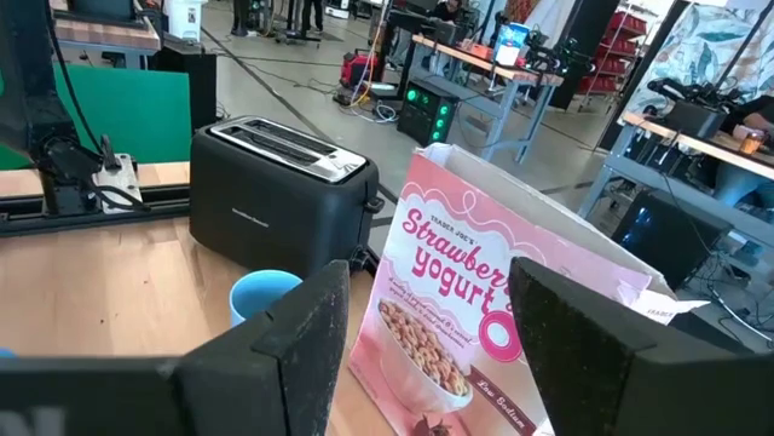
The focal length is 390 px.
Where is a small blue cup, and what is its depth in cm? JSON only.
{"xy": [264, 285], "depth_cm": 41.6}
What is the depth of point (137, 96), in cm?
151.1
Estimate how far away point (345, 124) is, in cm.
350.8
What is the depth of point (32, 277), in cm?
46.7
